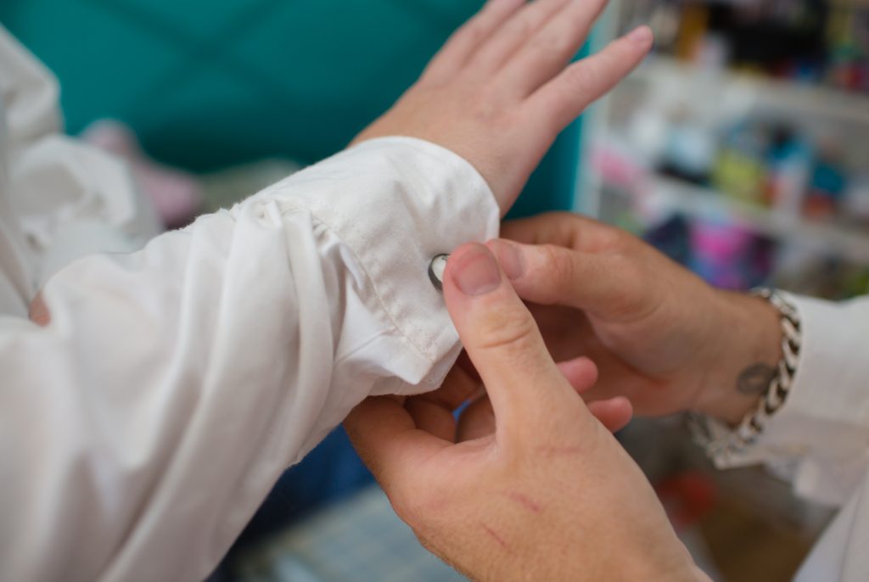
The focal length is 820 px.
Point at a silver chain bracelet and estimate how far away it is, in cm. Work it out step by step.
Position in the image: (770, 400)
Opposite edges: (716, 465), (798, 314)
Size in the image = √((798 − 716)² + (465 − 314)²) = 172 px
True size ≈ 6.8 cm
Distance = focal length × true size / size in the image = 820 × 6.8 / 172 = 32.4 cm
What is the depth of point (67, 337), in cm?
20.5
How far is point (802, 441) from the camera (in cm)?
32.7
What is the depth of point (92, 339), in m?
0.21
